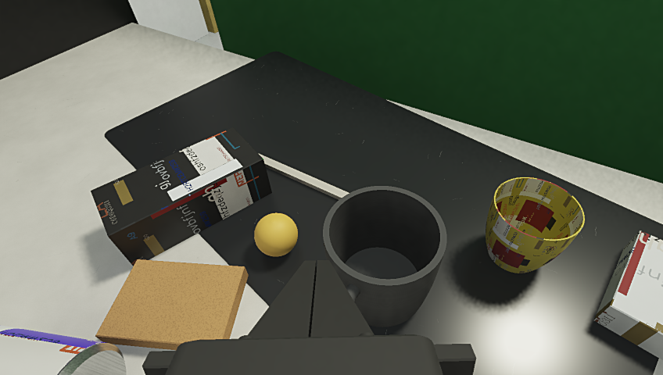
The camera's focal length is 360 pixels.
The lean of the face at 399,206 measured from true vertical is 1°.
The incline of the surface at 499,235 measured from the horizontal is 86°.
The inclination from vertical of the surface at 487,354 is 90°.
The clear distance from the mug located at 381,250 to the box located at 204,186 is 0.11 m.
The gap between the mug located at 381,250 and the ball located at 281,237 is 0.04 m.
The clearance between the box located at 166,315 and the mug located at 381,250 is 0.08 m.
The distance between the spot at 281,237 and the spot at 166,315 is 0.11 m.
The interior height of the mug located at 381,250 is 0.07 m.
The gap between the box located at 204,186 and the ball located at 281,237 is 0.05 m.
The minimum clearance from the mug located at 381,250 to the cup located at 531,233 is 0.05 m.
